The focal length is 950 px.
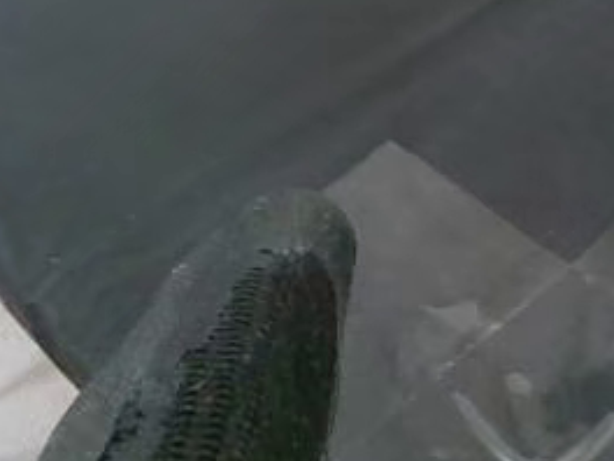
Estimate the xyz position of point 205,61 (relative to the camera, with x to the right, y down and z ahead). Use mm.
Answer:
(-25, -43, 249)

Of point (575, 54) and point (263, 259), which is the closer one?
point (263, 259)

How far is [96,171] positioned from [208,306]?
16.0 cm

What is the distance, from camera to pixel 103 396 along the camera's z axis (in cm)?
7.2

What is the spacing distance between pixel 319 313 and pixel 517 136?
0.136m

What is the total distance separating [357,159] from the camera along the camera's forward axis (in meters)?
0.217

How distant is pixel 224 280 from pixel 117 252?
0.450ft

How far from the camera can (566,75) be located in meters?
0.221

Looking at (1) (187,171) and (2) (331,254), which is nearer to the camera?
(2) (331,254)

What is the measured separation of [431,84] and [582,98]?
0.037 m

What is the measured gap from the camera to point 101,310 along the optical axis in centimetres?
20.5

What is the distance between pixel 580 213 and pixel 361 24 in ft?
0.280

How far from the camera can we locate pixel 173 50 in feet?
0.835

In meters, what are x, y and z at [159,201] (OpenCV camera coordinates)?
(-0.032, -0.007, 0.221)

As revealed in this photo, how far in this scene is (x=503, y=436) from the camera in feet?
0.534

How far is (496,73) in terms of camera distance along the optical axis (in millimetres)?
226

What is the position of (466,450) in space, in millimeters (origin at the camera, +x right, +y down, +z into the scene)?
(27, 37, 163)

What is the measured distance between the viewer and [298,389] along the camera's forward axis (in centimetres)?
7.9

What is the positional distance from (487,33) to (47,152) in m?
0.109

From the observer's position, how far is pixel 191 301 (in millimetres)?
79

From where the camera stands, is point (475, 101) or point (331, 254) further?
point (475, 101)
